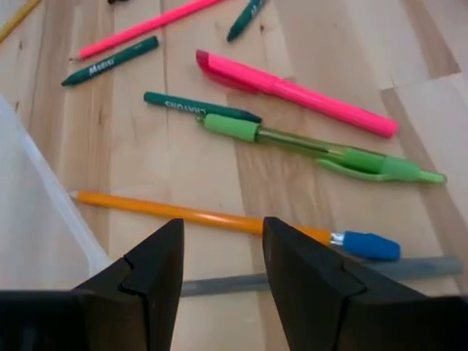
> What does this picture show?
A black gripper is above a wooden surface scattered with crayons, pens, pencils and other writing tools.
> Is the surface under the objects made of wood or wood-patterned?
Yes, it is.
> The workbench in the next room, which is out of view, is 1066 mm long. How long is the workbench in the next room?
1066 mm
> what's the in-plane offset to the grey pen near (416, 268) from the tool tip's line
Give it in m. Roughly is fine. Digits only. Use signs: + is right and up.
(0.09, -0.03)
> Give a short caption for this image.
Gripper over scattered writing tools
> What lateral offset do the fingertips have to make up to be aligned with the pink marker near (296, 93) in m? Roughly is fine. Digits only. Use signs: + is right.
0.05
